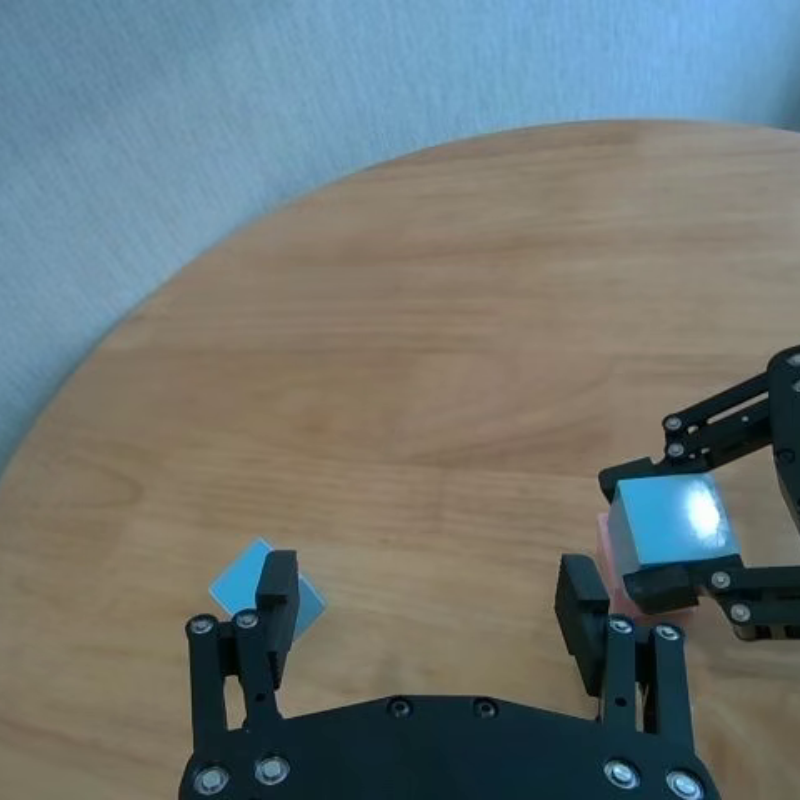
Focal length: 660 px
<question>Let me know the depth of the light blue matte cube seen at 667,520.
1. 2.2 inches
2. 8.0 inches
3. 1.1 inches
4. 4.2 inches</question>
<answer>2</answer>
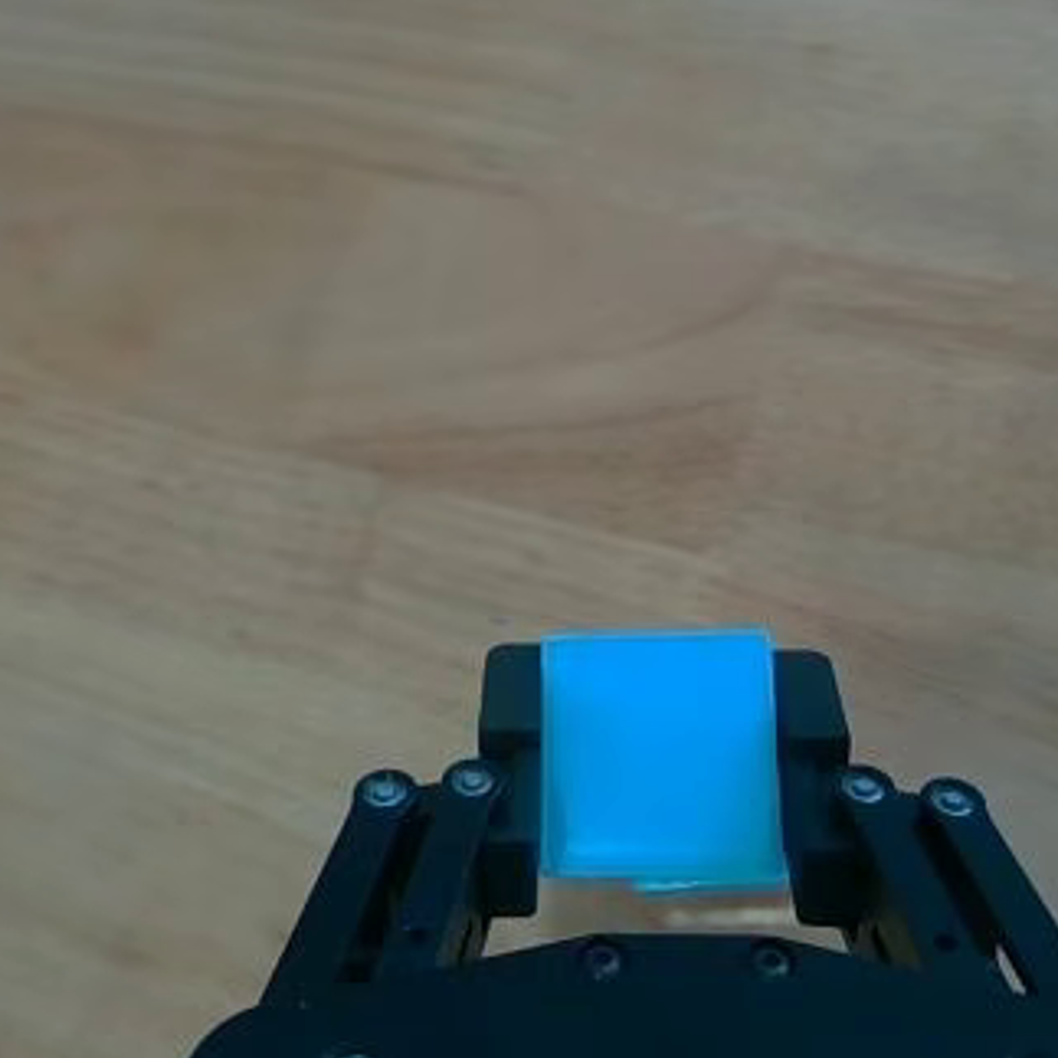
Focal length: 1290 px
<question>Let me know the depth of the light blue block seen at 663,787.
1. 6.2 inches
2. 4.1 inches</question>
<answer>1</answer>
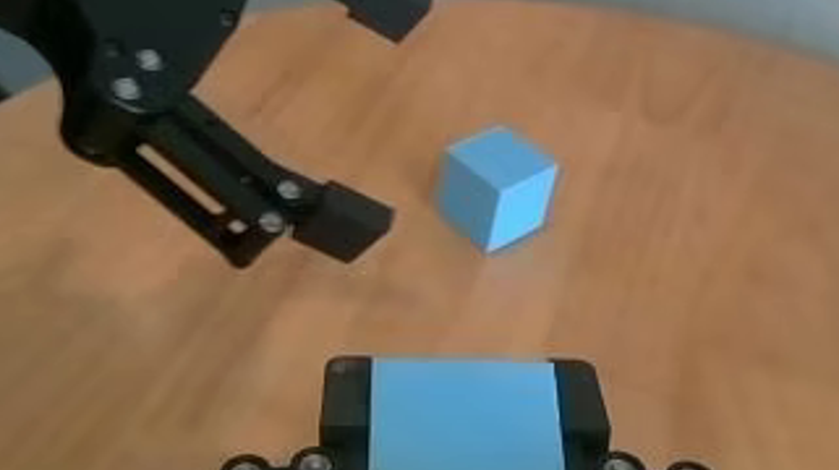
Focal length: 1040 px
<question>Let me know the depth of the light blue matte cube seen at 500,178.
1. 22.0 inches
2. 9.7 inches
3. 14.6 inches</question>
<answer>3</answer>
